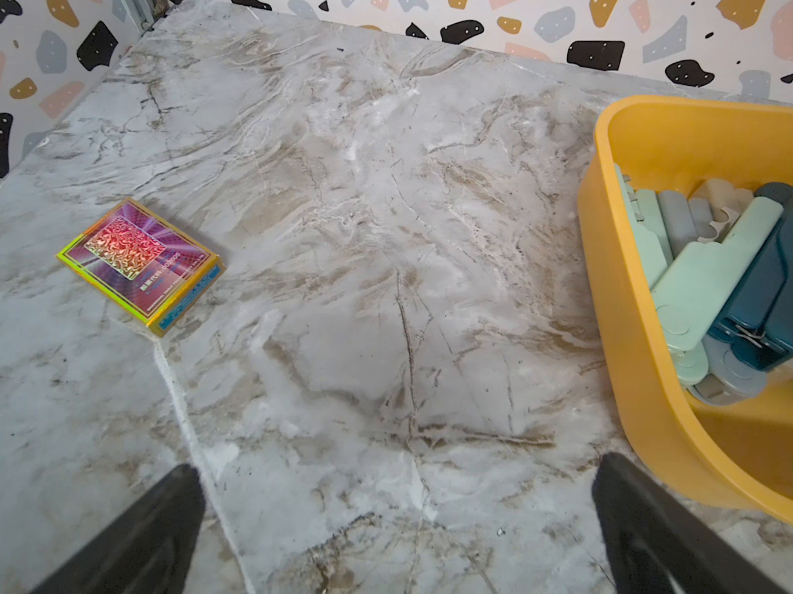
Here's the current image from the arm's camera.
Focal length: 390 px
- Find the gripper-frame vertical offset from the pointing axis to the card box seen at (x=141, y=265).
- Down 1.2 in
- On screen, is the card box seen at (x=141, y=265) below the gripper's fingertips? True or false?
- False
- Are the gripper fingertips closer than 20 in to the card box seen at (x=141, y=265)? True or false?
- True
